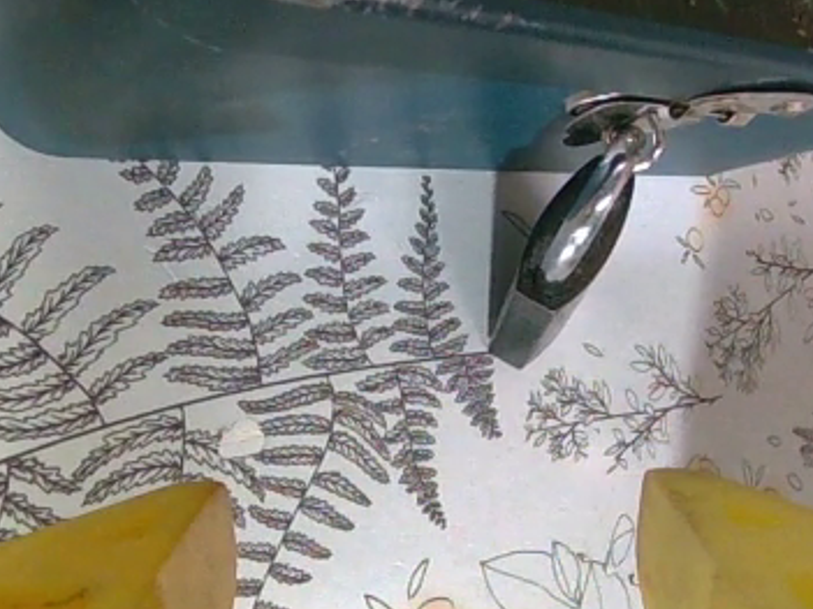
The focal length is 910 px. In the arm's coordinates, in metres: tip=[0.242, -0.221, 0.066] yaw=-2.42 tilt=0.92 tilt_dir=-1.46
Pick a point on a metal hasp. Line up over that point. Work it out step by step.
Metal hasp: pixel (568, 246)
Spot straight below the gripper: (224, 495)
Error right in the picture ≈ 0.037 m
Error up in the picture ≈ 0.036 m
Picture right, in the arm's axes = (cos(yaw), sin(yaw)) = (cos(-2.42), sin(-2.42)) = (-0.751, -0.661)
Picture up, in the arm's axes = (-sin(yaw), cos(yaw)) = (0.661, -0.751)
Move = error right · picture right + error up · picture up = 0.037 · (-0.751, -0.661) + 0.036 · (0.661, -0.751) = (-0.004, -0.051) m
Goal = tip + move = (0.242, -0.221) + (-0.004, -0.051) = (0.238, -0.272) m
Distance to move = √((-0.004)² + (-0.051)²) = 0.051 m
Already lined up (within 0.02 m)? 0.051 ≥ 0.02, so no
